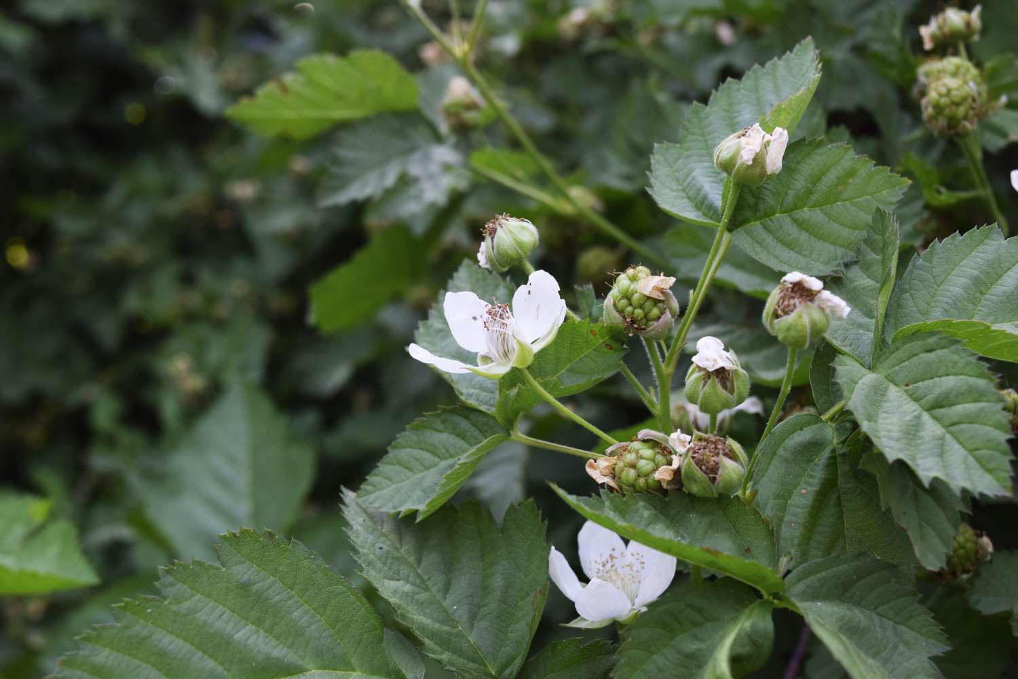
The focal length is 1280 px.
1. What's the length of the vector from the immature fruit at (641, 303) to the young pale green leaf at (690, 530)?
Approximately 4 cm
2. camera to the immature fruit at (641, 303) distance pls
Approximately 23 cm
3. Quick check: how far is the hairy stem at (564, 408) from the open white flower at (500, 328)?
Approximately 2 cm
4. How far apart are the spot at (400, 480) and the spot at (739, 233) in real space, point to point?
Approximately 8 cm
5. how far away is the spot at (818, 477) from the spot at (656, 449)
Approximately 3 cm
